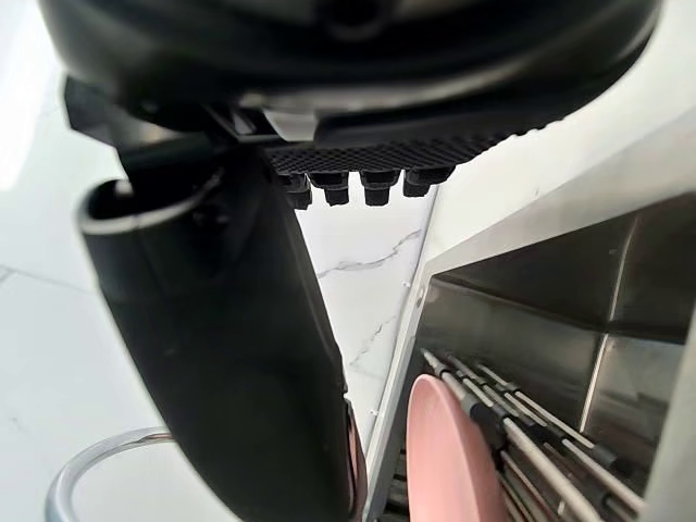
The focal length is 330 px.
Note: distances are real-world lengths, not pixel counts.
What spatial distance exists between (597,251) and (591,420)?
0.869 feet

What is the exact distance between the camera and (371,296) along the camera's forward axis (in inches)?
20.42

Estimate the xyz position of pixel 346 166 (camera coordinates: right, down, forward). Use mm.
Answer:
(-2, -24, 81)

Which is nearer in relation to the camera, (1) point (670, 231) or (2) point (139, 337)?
(2) point (139, 337)

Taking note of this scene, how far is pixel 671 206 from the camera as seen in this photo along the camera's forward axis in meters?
0.077

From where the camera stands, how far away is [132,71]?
0.044 metres

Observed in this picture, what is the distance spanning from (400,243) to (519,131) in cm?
46.1

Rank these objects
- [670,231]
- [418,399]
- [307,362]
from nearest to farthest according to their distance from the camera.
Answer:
[307,362]
[670,231]
[418,399]

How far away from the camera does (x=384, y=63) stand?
0.045 metres

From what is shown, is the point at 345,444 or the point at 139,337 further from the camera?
the point at 345,444

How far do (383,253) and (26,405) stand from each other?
0.619 meters

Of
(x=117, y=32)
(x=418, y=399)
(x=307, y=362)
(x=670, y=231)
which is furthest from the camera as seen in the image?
(x=418, y=399)

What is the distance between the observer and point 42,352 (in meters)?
0.519

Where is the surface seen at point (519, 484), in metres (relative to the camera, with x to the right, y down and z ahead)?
(0.076, 0.101, 0.151)

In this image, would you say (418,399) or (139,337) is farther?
(418,399)

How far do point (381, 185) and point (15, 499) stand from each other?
0.805 m

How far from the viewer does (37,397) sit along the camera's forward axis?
0.518 m

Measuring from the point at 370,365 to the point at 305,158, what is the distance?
1.551 feet

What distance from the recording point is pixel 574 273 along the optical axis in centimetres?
18.6

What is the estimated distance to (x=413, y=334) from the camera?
35.9 centimetres

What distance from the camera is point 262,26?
0.132 ft

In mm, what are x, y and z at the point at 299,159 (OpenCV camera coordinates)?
(-12, -24, 75)

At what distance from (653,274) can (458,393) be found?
0.124 meters
